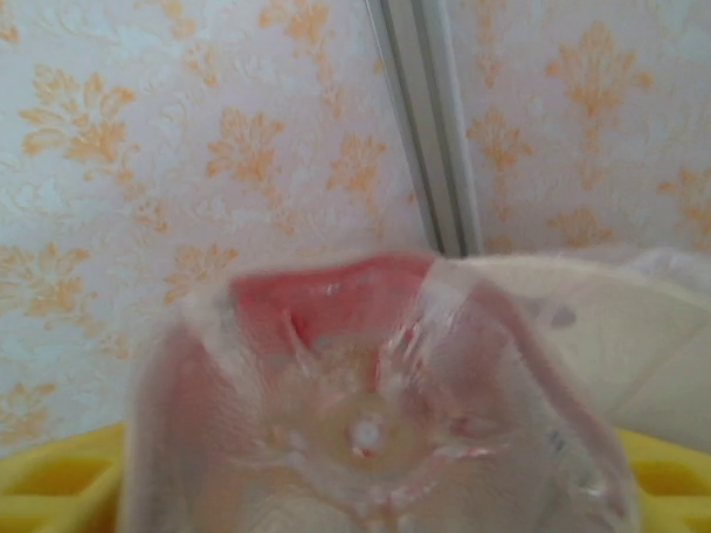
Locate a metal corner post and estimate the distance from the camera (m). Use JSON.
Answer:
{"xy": [421, 123], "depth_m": 0.344}

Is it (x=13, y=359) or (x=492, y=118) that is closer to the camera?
(x=13, y=359)

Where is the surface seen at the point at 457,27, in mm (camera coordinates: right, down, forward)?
(67, -158, 296)

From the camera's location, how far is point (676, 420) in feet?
0.754

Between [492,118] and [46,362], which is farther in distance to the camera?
[492,118]

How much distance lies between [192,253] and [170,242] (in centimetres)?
1.7

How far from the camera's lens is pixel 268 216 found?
33.1cm

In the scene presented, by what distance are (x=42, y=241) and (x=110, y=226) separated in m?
0.034

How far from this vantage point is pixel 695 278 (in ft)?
0.619

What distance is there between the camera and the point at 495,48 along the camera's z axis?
0.285 m

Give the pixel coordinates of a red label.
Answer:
(333,296)

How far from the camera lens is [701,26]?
19.5 centimetres

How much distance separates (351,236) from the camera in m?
0.390

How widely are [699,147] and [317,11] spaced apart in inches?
9.10

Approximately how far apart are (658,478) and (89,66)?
0.899 feet

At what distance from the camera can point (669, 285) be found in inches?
7.62

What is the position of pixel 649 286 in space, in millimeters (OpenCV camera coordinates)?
(130, 9, 199)

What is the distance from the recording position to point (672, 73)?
0.216 meters

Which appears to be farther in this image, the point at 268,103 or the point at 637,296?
the point at 268,103
